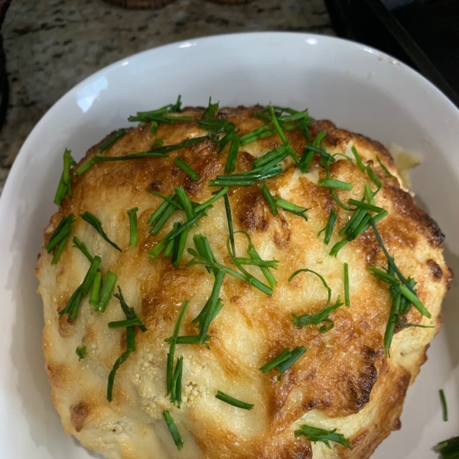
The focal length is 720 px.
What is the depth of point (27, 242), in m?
0.35
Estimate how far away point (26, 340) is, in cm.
33.4
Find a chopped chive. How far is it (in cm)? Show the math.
Position in the image: (173, 346)
Edge pixels: (166, 395), (184, 300)
Span in the image = √((184 - 166)² + (395 - 300)²) = 97 px
Physical span ≈ 3.7 cm
Depth = focal length · physical span / span in the image = 720 · 3.7 / 97 = 27.5 cm
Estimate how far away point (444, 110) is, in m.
0.37
